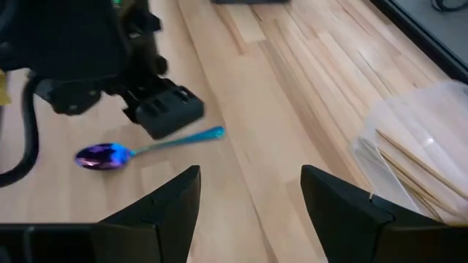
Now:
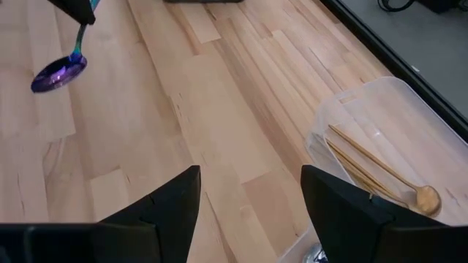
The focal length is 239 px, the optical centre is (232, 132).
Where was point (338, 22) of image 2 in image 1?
[389, 23]
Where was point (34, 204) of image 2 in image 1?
[93, 188]
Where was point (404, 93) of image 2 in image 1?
[464, 100]
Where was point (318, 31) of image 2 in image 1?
[367, 32]
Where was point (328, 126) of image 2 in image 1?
[376, 130]
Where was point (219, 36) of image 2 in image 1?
[264, 37]
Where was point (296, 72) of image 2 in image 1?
[342, 75]
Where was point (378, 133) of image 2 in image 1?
[431, 140]
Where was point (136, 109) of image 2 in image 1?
hidden
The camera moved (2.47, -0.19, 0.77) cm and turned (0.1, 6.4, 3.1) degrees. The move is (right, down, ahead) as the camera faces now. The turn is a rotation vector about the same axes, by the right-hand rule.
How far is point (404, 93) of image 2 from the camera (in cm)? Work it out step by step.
Same point in image 1: (464, 100)
Lens distortion: small
Without the rotation = (464, 100) rotated by (-0.1, -6.4, -3.1) degrees = (415, 93)
Parallax in x = 415 − 404 = 11 px
Pixels from centre = 415 − 232 = 183 px
Depth = (focal length × move right − pixels from centre × move ahead) / parallax = (239 × 2.47 − 183 × 0.77) / 11 = (590.33 − 140.91) / 11 = 449.42 / 11 = 40.9 cm
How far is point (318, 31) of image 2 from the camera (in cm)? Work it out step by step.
Same point in image 1: (367, 32)
Lens distortion: small
Without the rotation = (367, 32) rotated by (-0.1, -6.4, -3.1) degrees = (329, 32)
Parallax in x = 329 − 318 = 11 px
Pixels from centre = 329 − 232 = 97 px
Depth = (focal length × move right − pixels from centre × move ahead) / parallax = (239 × 2.47 − 97 × 0.77) / 11 = (590.33 − 74.69) / 11 = 515.64 / 11 = 46.9 cm
